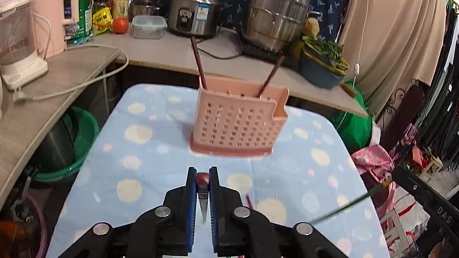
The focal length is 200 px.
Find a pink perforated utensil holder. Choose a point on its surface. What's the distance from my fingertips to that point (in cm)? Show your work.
Where the fingertips would meet: pixel (202, 172), depth ~ 13.1 cm
Pink perforated utensil holder: pixel (235, 122), depth ~ 36.8 cm
Forward = object depth - fingertip depth = 36.8 - 13.1 = 23.7 cm
Right of the fingertips ~ 6.1 cm
Down from the fingertips ~ -3.0 cm
Distance = sqrt(forward**2 + right**2 + down**2) = sqrt(23.7**2 + 6.1**2 + (-3.0)**2) = 24.7 cm
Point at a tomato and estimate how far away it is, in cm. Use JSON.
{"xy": [120, 24], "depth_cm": 76.5}
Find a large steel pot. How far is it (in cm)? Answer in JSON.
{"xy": [279, 4], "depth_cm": 65.7}
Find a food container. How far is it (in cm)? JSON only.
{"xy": [146, 26], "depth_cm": 72.8}
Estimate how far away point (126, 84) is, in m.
0.798
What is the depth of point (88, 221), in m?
0.254
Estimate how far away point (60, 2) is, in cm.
43.9
